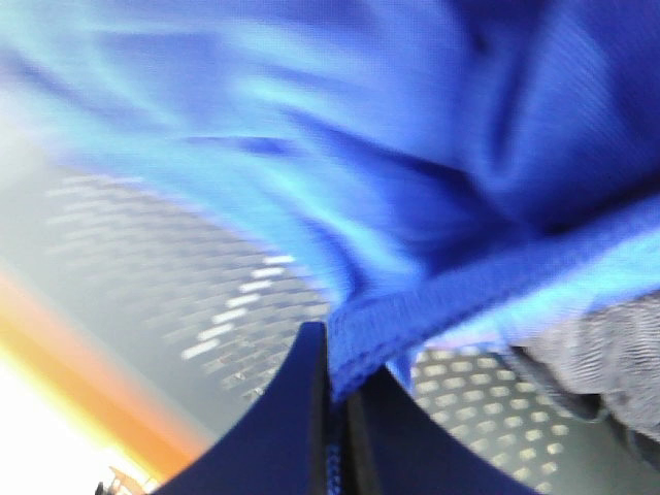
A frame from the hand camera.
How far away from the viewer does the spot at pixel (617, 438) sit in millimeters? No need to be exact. 252 millimetres.
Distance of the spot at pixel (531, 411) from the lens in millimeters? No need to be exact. 259 millimetres.
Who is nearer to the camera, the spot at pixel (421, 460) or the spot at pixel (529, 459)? The spot at pixel (421, 460).
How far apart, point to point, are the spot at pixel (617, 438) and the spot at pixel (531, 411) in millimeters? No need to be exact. 41 millimetres.
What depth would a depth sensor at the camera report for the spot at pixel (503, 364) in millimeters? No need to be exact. 265 millimetres.
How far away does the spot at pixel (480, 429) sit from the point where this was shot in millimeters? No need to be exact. 258 millimetres.
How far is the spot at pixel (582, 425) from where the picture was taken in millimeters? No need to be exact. 255 millimetres.
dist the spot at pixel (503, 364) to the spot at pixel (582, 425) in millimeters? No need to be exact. 46 millimetres.
